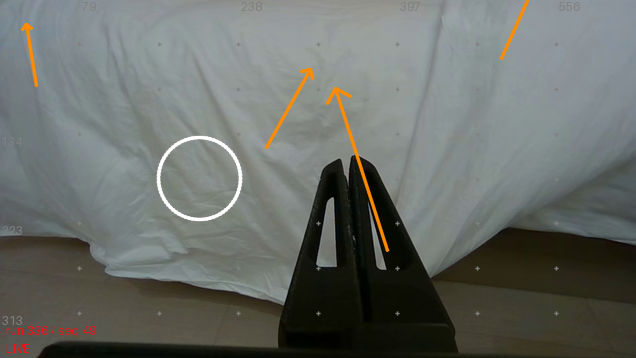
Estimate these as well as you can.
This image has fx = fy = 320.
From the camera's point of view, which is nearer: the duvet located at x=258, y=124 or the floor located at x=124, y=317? duvet
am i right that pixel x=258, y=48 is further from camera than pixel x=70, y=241 no
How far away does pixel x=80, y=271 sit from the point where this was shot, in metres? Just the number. 0.823
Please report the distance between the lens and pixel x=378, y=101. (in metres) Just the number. 0.457
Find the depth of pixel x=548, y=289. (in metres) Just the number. 0.773
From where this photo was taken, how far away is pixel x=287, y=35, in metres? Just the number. 0.489
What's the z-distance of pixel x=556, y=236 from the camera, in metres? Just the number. 0.732
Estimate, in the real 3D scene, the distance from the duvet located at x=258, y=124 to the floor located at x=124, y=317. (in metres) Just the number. 0.598
